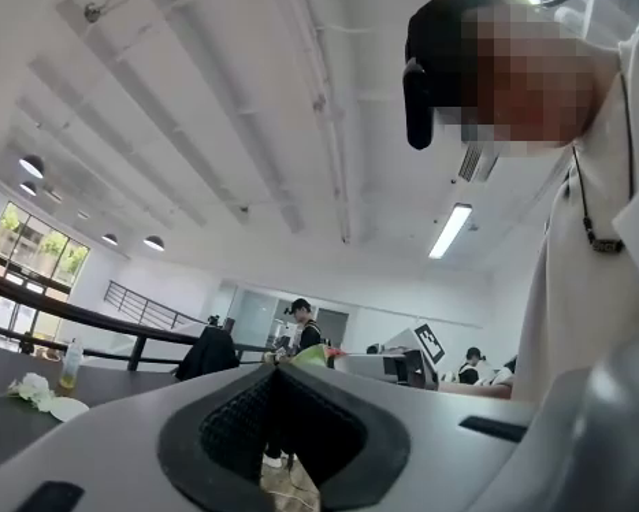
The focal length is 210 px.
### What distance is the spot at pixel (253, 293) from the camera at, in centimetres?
596.5cm

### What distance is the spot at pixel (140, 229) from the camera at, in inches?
219.9in

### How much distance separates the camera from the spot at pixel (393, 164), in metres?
2.573m

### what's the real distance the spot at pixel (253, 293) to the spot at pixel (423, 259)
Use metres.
4.598m

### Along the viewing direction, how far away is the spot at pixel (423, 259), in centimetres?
396.2cm

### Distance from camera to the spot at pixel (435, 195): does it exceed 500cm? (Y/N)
N

